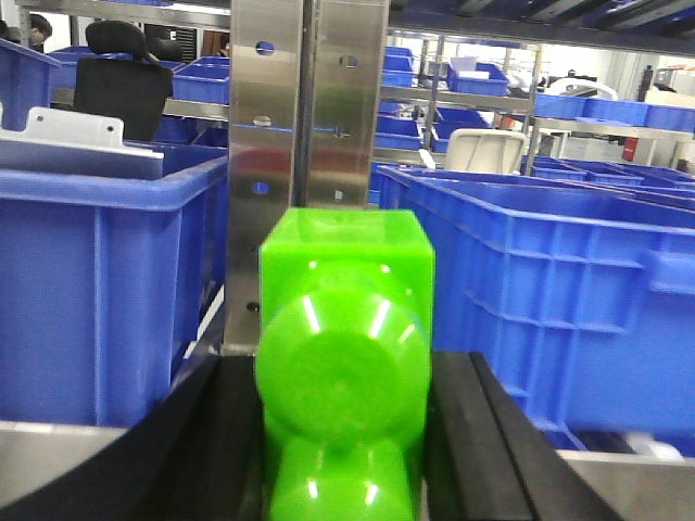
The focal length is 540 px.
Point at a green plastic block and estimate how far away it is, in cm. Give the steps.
Pixel: (346, 294)
Endpoints: (255, 363), (431, 367)
Apparent size = sqrt((431 - 255)**2 + (367 - 363)**2) = 176 px
Physical size ~ 3.0 cm
Depth = focal length * physical size / apparent size = 540 * 3.0 / 176 = 9.2 cm
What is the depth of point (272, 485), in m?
0.09
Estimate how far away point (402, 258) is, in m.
0.10
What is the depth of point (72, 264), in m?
0.31
